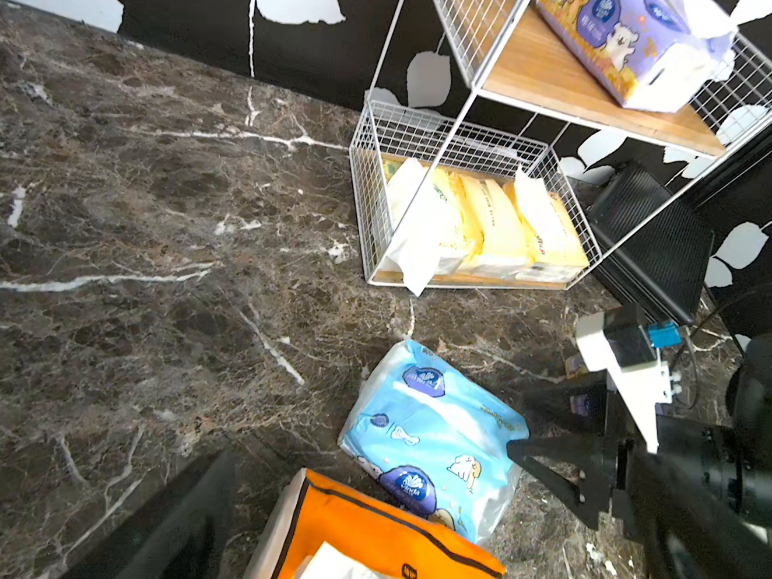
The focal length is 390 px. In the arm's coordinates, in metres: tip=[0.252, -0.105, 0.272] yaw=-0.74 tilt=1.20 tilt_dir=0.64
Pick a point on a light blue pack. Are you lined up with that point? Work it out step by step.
Light blue pack: pixel (427, 431)
Spot straight below the gripper: (298, 545)
Gap right in the image ≈ 0.086 m
Gap up in the image ≈ 0.073 m
Image right, in the arm's axes = (cos(yaw), sin(yaw)) = (cos(-0.74), sin(-0.74)) = (0.738, -0.674)
Image up, in the arm's axes = (-sin(yaw), cos(yaw)) = (0.674, 0.738)
Move = gap right × image right + gap up × image up = 0.086 × (0.738, -0.674) + 0.073 × (0.674, 0.738) = (0.113, -0.004) m
Target = tip + move = (0.252, -0.105) + (0.113, -0.004) = (0.365, -0.109) m
Distance to move = √(0.113² + (-0.004)²) = 0.113 m
Lined up (within 0.02 m)? 0.113 ≥ 0.02, so no
